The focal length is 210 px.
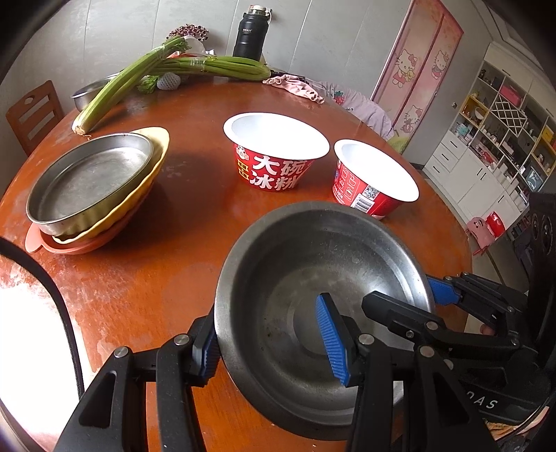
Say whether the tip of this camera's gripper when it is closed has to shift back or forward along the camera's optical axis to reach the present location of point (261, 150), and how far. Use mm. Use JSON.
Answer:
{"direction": "forward", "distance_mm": 33}

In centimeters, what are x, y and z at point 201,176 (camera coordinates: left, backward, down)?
(7.9, -20.9, -7.1)

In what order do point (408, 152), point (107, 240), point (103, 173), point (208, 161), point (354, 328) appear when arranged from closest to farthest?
point (354, 328) < point (107, 240) < point (103, 173) < point (208, 161) < point (408, 152)

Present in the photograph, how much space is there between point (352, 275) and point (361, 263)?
0.038 ft

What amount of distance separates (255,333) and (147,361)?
64mm

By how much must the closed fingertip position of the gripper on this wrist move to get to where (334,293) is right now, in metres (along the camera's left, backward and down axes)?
(-0.042, -0.016, 0.002)

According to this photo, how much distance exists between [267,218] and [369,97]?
69.88 inches

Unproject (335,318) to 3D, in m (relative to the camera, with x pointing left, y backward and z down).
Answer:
(-0.028, -0.094, 0.036)

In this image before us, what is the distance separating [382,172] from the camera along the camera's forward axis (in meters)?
0.239

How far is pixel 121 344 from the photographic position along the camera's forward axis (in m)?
0.102

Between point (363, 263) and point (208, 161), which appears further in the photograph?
point (208, 161)

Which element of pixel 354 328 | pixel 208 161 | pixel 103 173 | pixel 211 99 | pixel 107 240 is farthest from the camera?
pixel 211 99

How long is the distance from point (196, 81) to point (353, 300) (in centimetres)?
65.2

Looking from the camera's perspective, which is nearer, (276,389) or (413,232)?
(276,389)

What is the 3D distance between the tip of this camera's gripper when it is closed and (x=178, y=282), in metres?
0.070

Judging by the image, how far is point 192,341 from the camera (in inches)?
3.03

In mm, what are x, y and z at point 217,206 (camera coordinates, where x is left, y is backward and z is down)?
(54, -189, -34)

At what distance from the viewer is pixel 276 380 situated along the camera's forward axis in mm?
101

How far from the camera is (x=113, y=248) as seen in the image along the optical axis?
0.139m

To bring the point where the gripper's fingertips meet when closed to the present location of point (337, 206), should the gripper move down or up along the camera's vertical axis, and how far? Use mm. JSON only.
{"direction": "up", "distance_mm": 60}

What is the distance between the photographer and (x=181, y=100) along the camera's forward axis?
13.56 inches

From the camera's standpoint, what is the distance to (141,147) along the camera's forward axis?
0.166 meters

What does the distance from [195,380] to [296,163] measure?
17.6 cm

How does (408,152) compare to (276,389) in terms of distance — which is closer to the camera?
(276,389)

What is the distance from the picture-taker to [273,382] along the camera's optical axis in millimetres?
99

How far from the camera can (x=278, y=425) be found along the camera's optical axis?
0.070 metres

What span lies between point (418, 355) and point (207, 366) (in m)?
0.083
